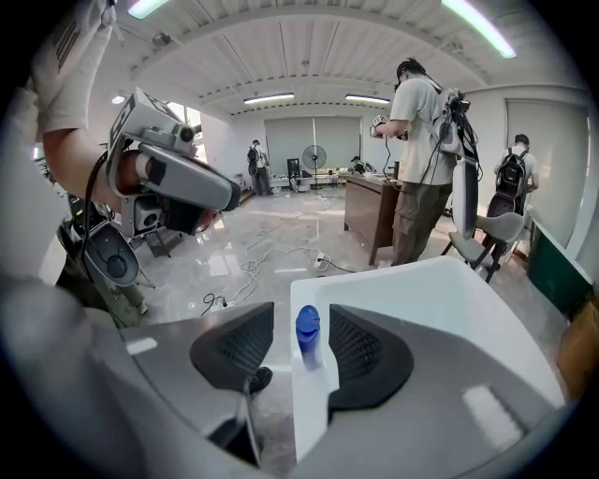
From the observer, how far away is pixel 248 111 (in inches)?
142.25

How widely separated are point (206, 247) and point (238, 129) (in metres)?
4.489

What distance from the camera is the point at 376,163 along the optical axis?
14.389 feet

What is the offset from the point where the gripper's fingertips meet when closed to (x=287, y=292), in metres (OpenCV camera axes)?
(-0.115, 0.400, 0.997)

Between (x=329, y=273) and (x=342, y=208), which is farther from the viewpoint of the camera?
(x=342, y=208)

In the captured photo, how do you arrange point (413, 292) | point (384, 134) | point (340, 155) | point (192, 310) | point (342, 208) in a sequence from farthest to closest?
1. point (340, 155)
2. point (342, 208)
3. point (192, 310)
4. point (384, 134)
5. point (413, 292)

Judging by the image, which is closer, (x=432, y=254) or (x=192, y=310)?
(x=192, y=310)

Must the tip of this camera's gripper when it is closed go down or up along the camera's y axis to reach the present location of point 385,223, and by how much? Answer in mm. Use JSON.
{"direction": "up", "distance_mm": 170}

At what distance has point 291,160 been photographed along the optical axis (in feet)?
13.999

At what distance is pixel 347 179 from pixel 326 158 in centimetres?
355.6

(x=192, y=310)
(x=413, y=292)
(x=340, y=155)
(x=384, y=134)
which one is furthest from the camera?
(x=340, y=155)

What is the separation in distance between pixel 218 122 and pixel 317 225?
5.284 m

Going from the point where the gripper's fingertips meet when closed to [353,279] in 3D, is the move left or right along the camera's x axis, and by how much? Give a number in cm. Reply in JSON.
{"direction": "right", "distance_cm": 17.7}

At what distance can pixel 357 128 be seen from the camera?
156.04 inches

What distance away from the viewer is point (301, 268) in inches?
52.65

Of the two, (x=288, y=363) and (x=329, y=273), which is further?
(x=329, y=273)

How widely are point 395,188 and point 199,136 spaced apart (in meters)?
6.536

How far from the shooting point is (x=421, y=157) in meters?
0.583

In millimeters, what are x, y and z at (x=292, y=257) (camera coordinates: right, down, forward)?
(-110, 224, 1508)

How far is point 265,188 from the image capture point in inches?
173.48

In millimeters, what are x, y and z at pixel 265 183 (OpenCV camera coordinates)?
(-1207, -1727, 4315)

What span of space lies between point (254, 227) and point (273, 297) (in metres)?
1.466

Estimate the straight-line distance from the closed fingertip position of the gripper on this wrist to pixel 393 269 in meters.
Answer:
0.494

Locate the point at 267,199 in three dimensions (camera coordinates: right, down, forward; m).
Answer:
(-1.000, -1.057, 3.838)

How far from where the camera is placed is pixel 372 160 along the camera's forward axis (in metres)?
4.355

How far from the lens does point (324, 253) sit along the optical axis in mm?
1540

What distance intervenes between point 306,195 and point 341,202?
1233 mm
